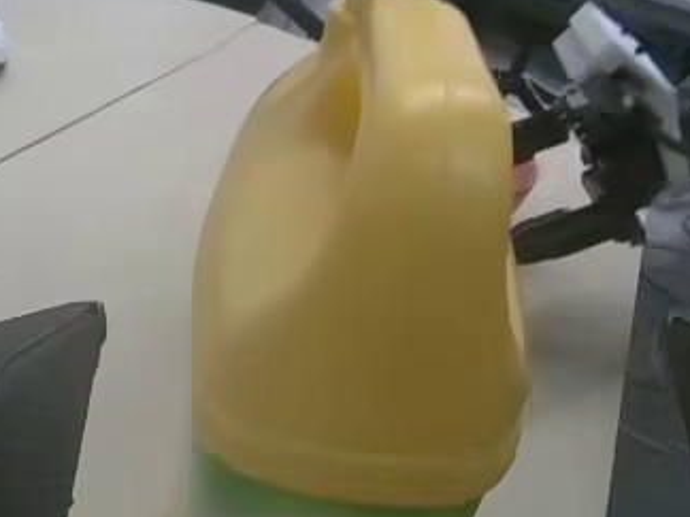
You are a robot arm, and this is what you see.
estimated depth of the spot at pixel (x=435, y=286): 13.6 cm
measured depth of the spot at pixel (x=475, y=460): 14.9 cm
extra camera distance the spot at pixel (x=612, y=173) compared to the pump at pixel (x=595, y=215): not found
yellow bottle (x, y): (x=360, y=369)
